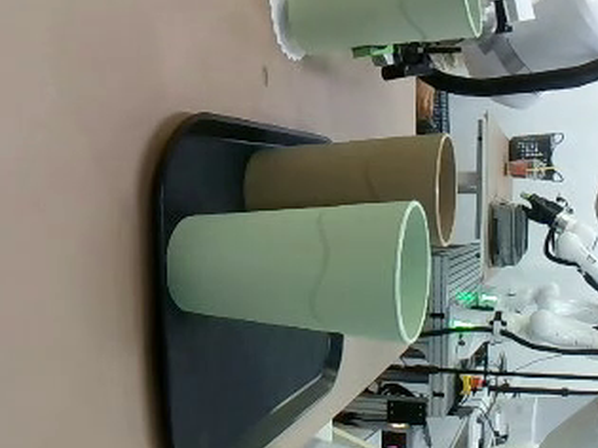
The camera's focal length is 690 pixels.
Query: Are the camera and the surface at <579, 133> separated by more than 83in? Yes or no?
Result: Yes
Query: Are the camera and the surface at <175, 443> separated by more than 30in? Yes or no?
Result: No
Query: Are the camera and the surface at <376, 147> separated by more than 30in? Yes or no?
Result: No
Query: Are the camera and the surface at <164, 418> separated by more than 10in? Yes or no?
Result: Yes
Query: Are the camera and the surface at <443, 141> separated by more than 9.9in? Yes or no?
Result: Yes
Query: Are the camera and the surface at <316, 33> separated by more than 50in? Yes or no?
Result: No
